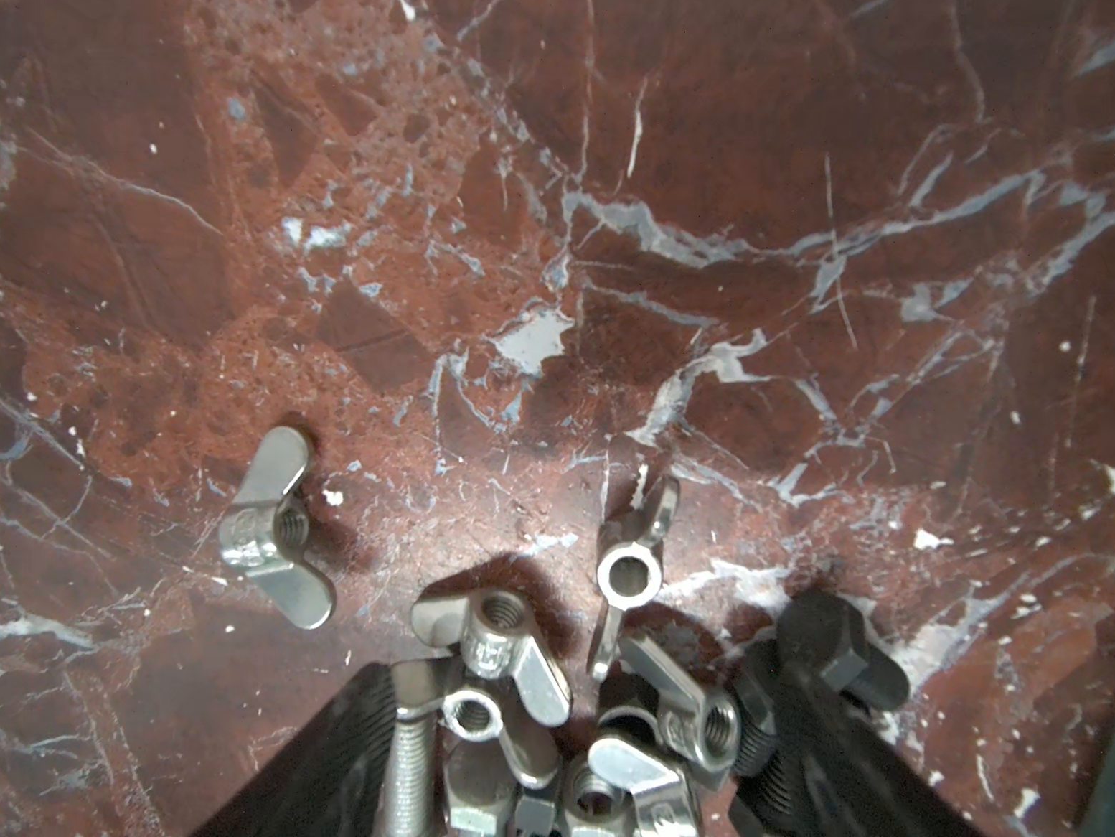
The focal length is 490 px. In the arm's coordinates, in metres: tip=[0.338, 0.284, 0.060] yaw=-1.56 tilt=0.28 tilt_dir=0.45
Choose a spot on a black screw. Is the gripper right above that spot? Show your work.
Black screw: pixel (839, 647)
Going straight down, the gripper lands at: (599, 585)
Gap right in the picture ≈ 0.060 m
Gap up in the picture ≈ -0.010 m
Picture right, in the arm's axes = (cos(yaw), sin(yaw)) = (cos(-1.56), sin(-1.56)) = (0.011, -1.000)
Picture up, in the arm's axes = (-sin(yaw), cos(yaw)) = (1.000, 0.011)
Move = gap right · picture right + gap up · picture up = 0.060 · (0.011, -1.000) + (-0.010) · (1.000, 0.011) = (-0.009, -0.060) m
New position = tip + move = (0.338, 0.284) + (-0.009, -0.060) = (0.329, 0.224) m
Length of the move = √((-0.009)² + (-0.060)²) = 0.061 m
Lined up (within 0.02 m)? 0.061 ≥ 0.02, so no
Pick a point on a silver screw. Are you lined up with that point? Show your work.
Silver screw: pixel (416, 750)
Going straight down, the gripper lands at: (599, 585)
Gap right in the picture ≈ -0.058 m
Gap up in the picture ≈ -0.059 m
Picture right, in the arm's axes = (cos(yaw), sin(yaw)) = (cos(-1.56), sin(-1.56)) = (0.011, -1.000)
Picture up, in the arm's axes = (-sin(yaw), cos(yaw)) = (1.000, 0.011)
Move = gap right · picture right + gap up · picture up = -0.058 · (0.011, -1.000) + (-0.059) · (1.000, 0.011) = (-0.060, 0.057) m
New position = tip + move = (0.338, 0.284) + (-0.060, 0.057) = (0.278, 0.341) m
Length of the move = √((-0.060)² + 0.057²) = 0.083 m
Lined up (within 0.02 m)? 0.083 ≥ 0.02, so no
